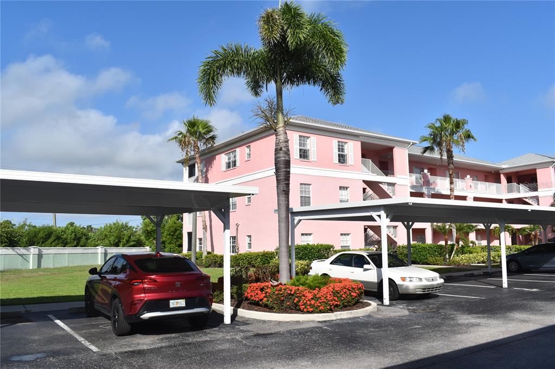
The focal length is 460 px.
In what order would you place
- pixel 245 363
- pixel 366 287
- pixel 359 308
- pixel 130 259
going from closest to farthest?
pixel 245 363, pixel 130 259, pixel 359 308, pixel 366 287

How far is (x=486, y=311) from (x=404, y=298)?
10.7ft

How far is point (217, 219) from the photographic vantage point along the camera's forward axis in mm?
36969

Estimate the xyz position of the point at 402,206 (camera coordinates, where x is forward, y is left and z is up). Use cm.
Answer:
(1450, -393, -69)

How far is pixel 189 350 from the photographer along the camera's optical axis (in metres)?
8.00

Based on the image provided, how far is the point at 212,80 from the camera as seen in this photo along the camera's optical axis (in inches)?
590

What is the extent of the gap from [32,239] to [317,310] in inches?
1430

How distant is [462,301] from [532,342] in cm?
563

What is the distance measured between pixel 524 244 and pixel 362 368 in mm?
47845

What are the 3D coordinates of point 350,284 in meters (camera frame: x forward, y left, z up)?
(12.73, -2.03, -2.78)

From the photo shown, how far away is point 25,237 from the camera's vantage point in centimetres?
3959

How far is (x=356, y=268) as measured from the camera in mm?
15367

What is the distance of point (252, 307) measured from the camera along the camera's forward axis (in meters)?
12.1

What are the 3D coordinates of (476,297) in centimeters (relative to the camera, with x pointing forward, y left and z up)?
(1470, -635, -360)

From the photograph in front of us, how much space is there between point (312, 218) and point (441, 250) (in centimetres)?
1942

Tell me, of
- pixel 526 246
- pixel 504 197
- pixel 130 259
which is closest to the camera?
pixel 130 259

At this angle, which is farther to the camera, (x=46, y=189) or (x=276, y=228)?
(x=276, y=228)

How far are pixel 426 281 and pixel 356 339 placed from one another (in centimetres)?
595

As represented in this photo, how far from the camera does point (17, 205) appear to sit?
12758 millimetres

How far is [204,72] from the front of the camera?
15094 millimetres

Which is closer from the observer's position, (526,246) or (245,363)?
(245,363)

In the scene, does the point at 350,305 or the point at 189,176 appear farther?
the point at 189,176

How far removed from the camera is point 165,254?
1016 cm
